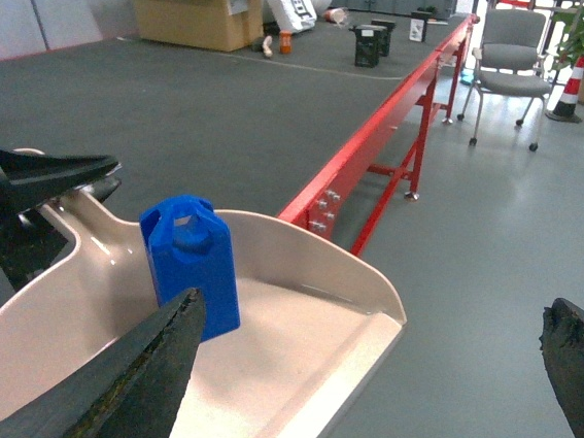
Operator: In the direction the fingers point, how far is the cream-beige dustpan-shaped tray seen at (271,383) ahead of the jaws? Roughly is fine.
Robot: 0.09 m.
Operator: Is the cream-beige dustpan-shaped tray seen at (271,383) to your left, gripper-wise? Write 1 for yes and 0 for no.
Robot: 1
